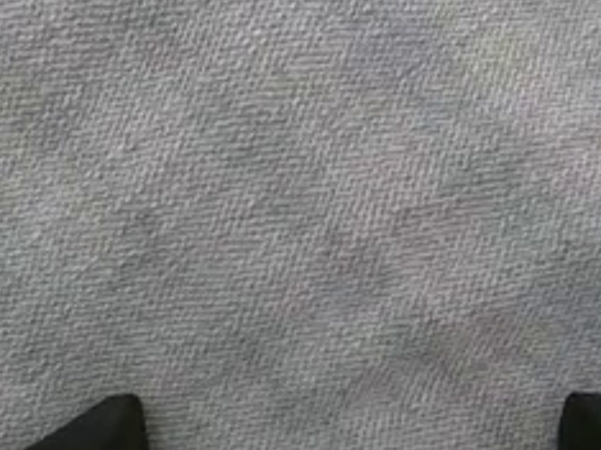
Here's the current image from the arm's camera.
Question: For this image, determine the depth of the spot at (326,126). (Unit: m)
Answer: I'd say 0.120 m.

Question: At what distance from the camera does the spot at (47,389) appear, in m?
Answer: It's about 0.109 m away.

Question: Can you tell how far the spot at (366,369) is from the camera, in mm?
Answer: Its depth is about 112 mm.

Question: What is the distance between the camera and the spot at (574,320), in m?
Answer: About 0.116 m.

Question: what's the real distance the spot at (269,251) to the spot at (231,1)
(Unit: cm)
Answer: They're about 3.8 cm apart.

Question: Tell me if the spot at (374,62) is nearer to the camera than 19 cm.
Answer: Yes

